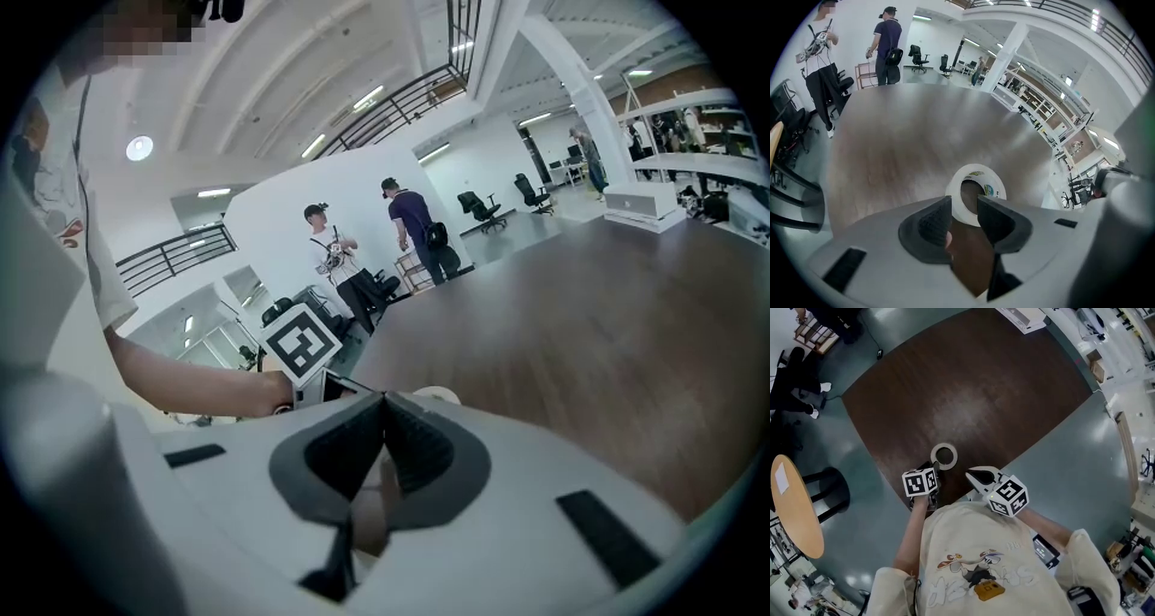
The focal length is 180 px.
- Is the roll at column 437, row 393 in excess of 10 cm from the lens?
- yes
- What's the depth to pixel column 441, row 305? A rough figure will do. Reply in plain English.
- Relative to the camera, pixel column 441, row 305 sits at a depth of 61 cm.
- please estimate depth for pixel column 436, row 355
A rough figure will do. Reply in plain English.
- Pixel column 436, row 355 sits 41 cm from the camera.
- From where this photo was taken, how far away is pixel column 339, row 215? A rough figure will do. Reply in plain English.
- Measured from the camera, pixel column 339, row 215 is 266 cm away.
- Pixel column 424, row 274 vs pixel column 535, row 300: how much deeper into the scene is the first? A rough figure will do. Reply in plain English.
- The depth of pixel column 424, row 274 minus the depth of pixel column 535, row 300 comes out to 239 cm.
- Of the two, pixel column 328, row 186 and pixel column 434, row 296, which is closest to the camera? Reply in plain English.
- Comparing pixel column 328, row 186 with pixel column 434, row 296, the nearer to the camera is pixel column 434, row 296.
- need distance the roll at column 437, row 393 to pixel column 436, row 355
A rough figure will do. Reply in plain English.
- Between the roll at column 437, row 393 and pixel column 436, row 355, the distance is 15 cm.
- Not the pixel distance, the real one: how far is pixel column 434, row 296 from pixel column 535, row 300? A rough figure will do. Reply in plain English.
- Taking depth into account, pixel column 434, row 296 and pixel column 535, row 300 are 37 cm apart.
